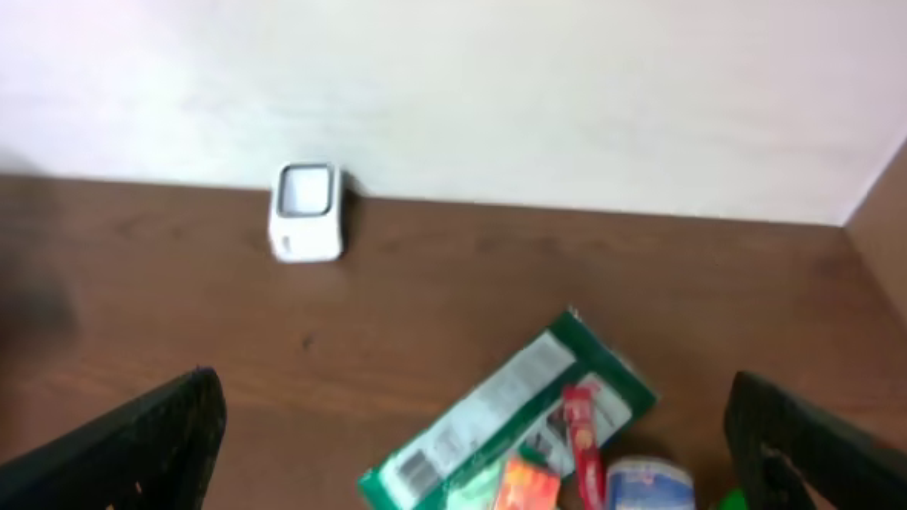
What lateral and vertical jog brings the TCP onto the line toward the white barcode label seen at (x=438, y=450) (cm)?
3.3 centimeters left and 32.9 centimeters down.
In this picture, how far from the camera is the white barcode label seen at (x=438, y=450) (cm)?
Around 49.0 centimeters.
